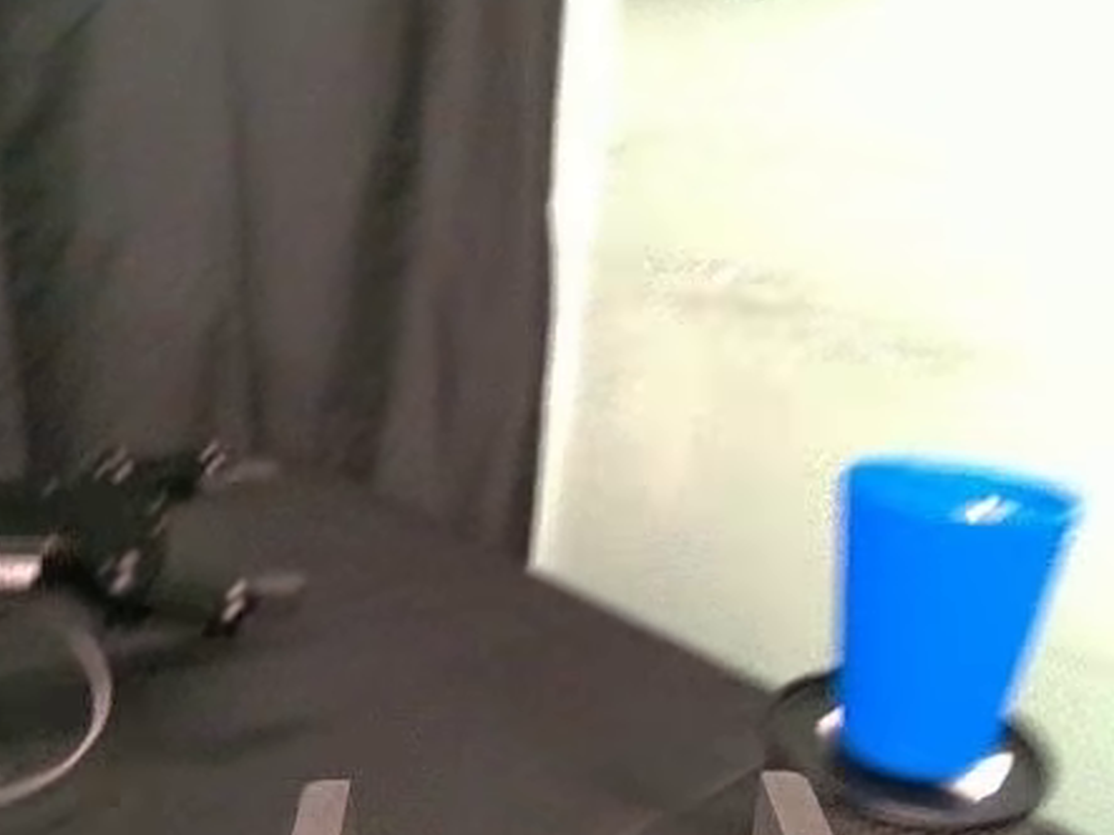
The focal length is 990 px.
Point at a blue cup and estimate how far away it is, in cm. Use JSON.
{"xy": [954, 547], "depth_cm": 24.8}
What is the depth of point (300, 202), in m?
0.871
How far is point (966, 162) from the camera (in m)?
0.697
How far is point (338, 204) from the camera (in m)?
0.890
